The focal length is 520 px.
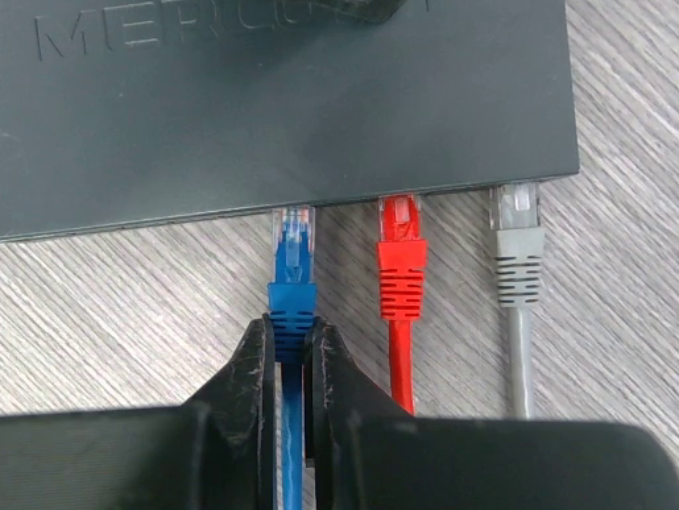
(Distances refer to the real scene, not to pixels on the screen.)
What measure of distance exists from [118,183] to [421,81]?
8.1 cm

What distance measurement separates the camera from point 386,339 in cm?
15.7

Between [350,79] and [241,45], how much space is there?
0.094ft

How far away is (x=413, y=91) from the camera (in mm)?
132

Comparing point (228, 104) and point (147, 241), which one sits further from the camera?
point (147, 241)

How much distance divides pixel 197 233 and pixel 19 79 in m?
0.061

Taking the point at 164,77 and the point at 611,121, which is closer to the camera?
the point at 164,77

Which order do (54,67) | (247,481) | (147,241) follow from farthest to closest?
1. (147,241)
2. (54,67)
3. (247,481)

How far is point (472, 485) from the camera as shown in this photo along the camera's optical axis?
3.1 cm

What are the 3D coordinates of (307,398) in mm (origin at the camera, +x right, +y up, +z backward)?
(-8, -37, -133)

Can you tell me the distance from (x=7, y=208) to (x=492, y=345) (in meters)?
0.142

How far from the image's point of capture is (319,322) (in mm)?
140

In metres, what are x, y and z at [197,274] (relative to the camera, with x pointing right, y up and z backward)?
(-0.044, -0.006, -0.156)

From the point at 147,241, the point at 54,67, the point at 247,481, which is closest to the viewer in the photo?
the point at 247,481

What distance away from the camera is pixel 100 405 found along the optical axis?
0.155 metres

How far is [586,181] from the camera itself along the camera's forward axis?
158mm

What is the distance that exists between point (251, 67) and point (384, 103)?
0.035 m

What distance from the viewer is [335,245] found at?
0.157 meters

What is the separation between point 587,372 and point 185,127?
0.448ft

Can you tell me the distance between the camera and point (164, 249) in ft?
0.509

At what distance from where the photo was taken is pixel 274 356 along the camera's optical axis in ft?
0.390

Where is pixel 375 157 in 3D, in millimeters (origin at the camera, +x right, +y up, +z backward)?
(9, 24, -132)

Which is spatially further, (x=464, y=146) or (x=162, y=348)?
(x=162, y=348)
